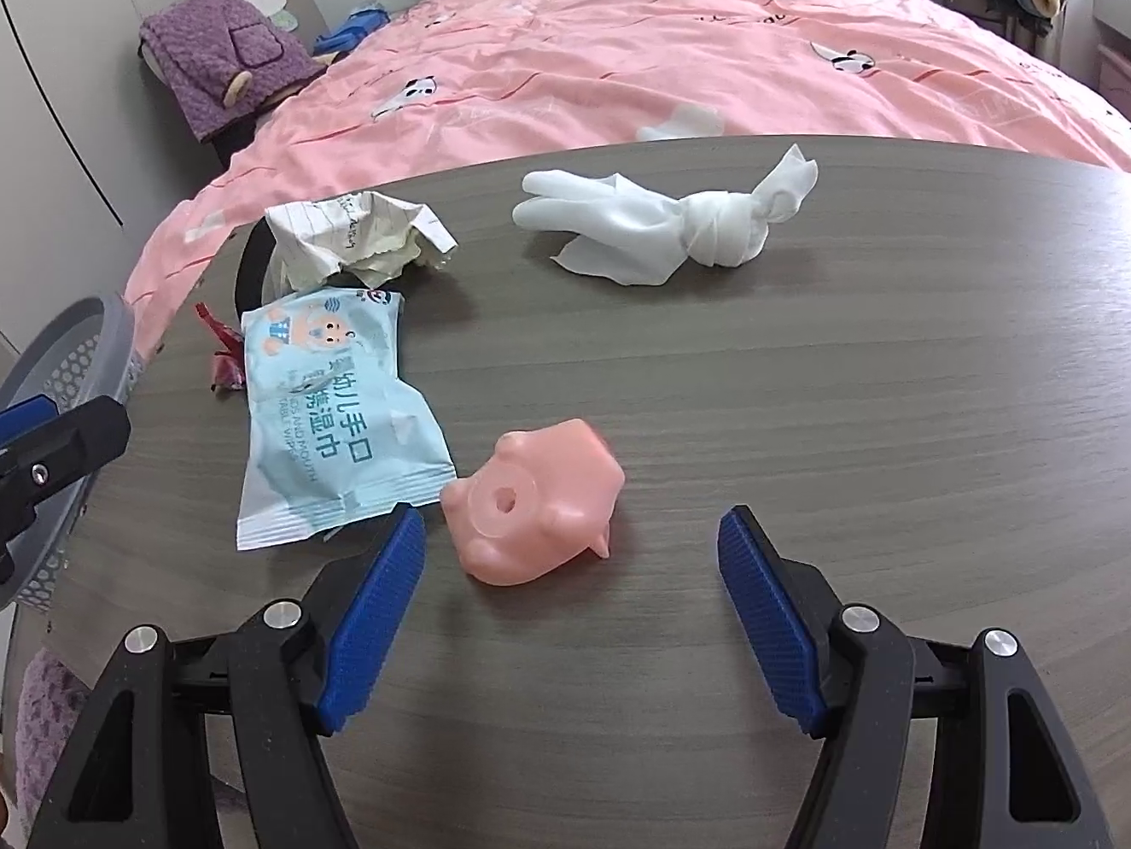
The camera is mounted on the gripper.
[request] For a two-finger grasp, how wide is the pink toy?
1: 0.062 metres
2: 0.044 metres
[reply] 2
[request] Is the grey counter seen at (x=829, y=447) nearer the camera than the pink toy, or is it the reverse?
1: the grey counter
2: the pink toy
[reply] 2
